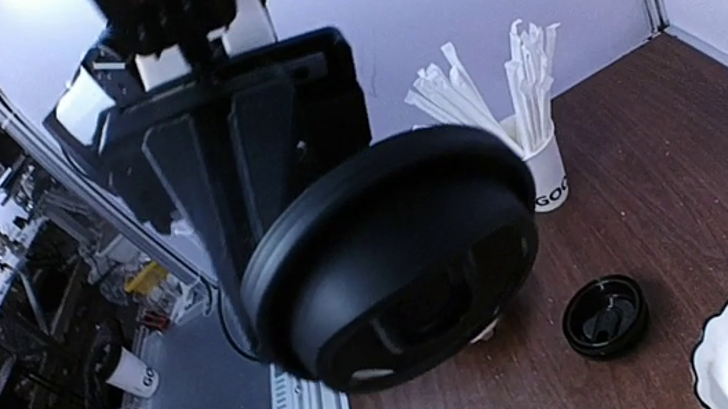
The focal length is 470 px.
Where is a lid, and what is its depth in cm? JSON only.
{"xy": [393, 259], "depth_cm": 9.3}
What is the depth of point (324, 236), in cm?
9.5
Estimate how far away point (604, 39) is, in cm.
74.3
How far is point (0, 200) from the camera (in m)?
2.740
